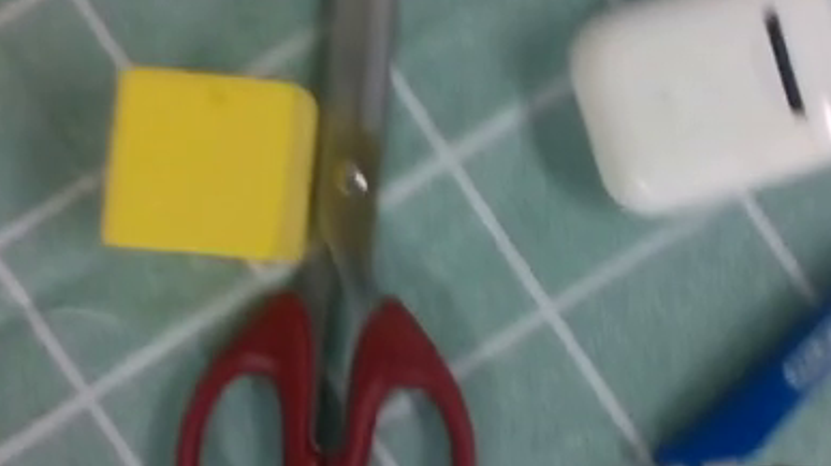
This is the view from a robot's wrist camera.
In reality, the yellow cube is 4 cm wide.
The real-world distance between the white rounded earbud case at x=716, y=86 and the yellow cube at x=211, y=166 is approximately 10 cm.
